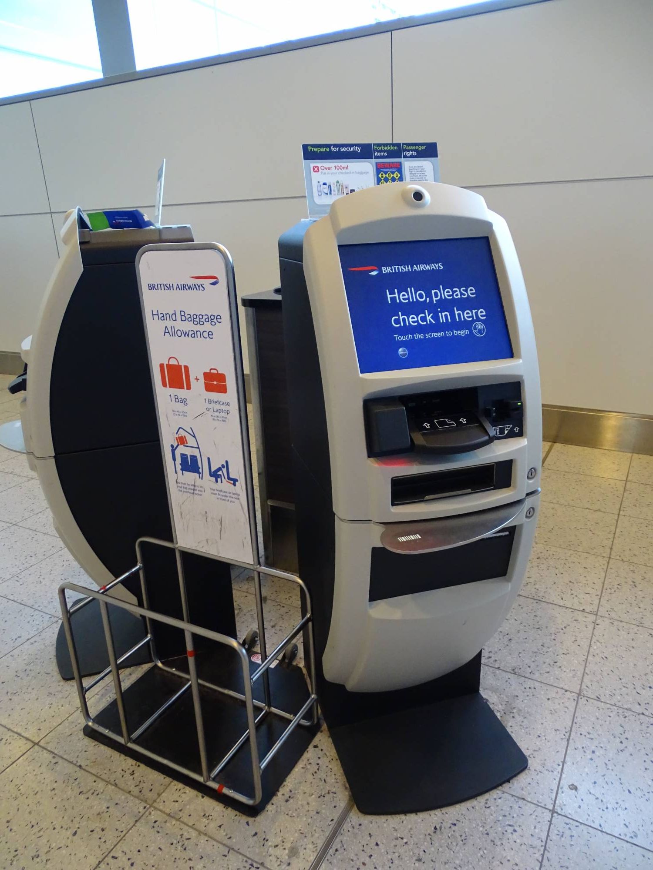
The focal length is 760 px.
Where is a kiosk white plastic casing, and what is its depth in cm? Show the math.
Location: (366, 479)
Opposite edges: (412, 187), (415, 681)
Size in pixels = sqrt((415 - 412)^2 + (681 - 187)^2) = 494 px
Actual size ≈ 104.8 cm
Depth = focal length * actual size / size in pixels = 760 * 104.8 / 494 = 161.2 cm
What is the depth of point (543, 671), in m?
2.218
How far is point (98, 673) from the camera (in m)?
2.265
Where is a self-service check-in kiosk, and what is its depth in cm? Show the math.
Location: (410, 479)
Opposite edges: (405, 183), (414, 810)
Size in pixels = sqrt((414 - 405)^2 + (810 - 183)^2) = 627 px
Actual size ≈ 134.0 cm
Depth = focal length * actual size / size in pixels = 760 * 134.0 / 627 = 162.4 cm
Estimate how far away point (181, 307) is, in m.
1.740
